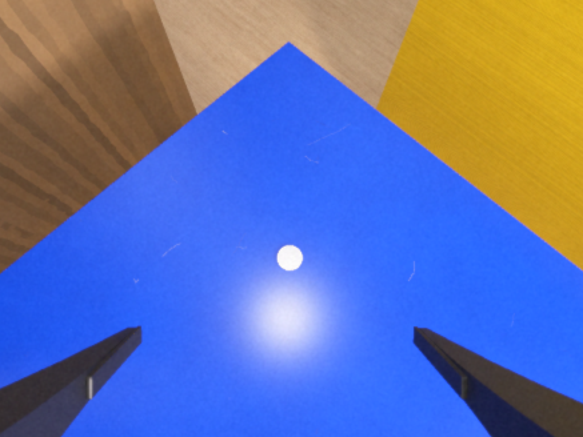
the spot at pixel x=43, y=205 camera depth (mm): 798
the coin at x=290, y=257 camera depth (mm): 338
the spot at pixel x=243, y=279 camera depth (mm): 334
